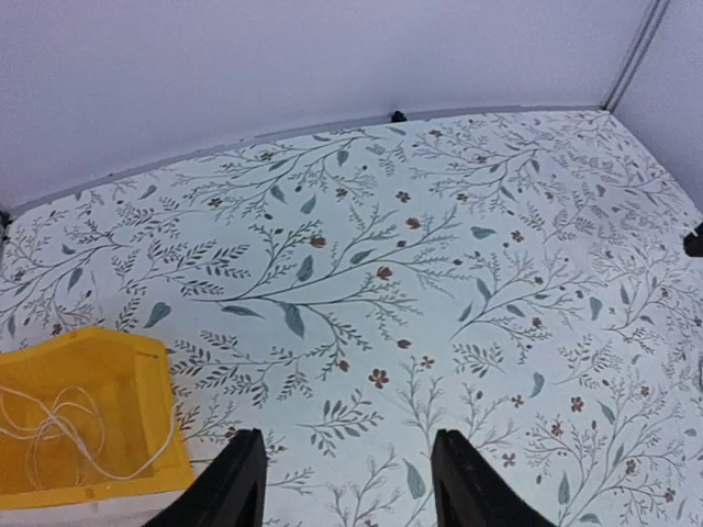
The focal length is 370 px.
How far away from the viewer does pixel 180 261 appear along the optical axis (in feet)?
1.145

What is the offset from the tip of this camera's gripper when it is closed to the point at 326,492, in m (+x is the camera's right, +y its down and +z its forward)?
(-0.017, 0.126, 0.152)

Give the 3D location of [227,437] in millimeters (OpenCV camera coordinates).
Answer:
(-95, 142, 262)

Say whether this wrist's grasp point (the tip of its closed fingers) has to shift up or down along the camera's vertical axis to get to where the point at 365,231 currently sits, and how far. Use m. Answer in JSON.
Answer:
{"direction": "up", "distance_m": 0.080}

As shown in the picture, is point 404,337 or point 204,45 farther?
point 204,45

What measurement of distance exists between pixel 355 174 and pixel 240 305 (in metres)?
0.209

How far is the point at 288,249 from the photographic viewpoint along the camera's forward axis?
36.9 centimetres

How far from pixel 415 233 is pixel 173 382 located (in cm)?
28.0

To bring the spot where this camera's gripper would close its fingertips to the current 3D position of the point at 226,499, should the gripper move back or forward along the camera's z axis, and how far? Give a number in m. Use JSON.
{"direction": "back", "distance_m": 0.027}

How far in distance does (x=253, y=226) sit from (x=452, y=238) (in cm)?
21.2

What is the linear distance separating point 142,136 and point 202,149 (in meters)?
0.084

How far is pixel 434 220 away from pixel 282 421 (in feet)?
0.860

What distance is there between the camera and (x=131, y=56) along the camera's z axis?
325 millimetres

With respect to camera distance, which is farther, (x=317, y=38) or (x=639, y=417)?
(x=317, y=38)

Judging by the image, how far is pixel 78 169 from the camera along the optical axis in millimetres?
402

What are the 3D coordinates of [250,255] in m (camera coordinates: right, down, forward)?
(-0.096, -0.003, 0.360)

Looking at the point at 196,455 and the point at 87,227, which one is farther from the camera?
the point at 87,227

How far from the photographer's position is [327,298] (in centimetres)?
34.2

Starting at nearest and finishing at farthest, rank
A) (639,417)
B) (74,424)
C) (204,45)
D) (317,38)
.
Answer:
1. (74,424)
2. (639,417)
3. (204,45)
4. (317,38)

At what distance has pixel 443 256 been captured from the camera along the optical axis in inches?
14.98

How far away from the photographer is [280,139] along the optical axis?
465 mm

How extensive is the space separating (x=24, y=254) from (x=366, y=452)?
17.15 inches

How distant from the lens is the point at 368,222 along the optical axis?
1.302 ft

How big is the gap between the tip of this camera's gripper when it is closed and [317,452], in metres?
0.198

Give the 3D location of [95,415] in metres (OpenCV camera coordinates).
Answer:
(-0.216, 0.134, 0.250)

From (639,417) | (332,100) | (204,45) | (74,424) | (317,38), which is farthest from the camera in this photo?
(332,100)

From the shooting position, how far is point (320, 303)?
0.338m
